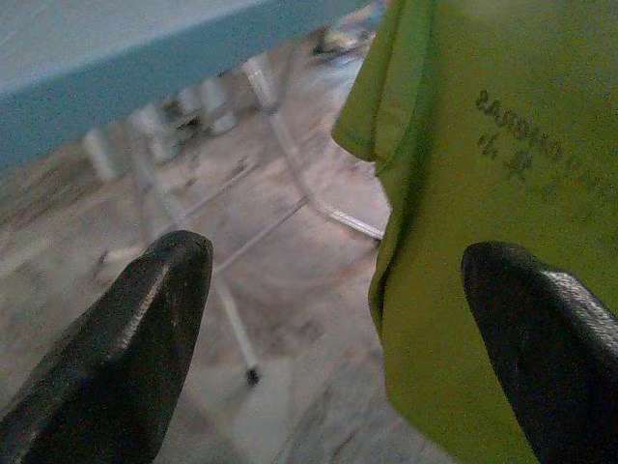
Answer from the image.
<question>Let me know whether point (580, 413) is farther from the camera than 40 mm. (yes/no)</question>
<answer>Yes</answer>
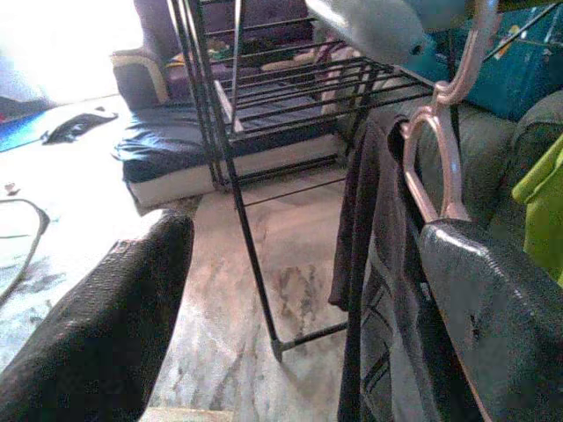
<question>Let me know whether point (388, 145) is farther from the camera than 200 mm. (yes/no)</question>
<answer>Yes</answer>
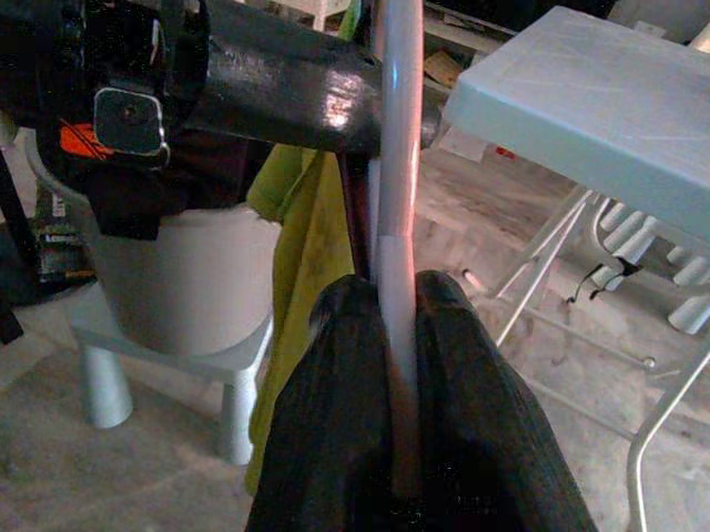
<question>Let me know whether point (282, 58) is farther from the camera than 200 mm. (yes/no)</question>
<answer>No</answer>
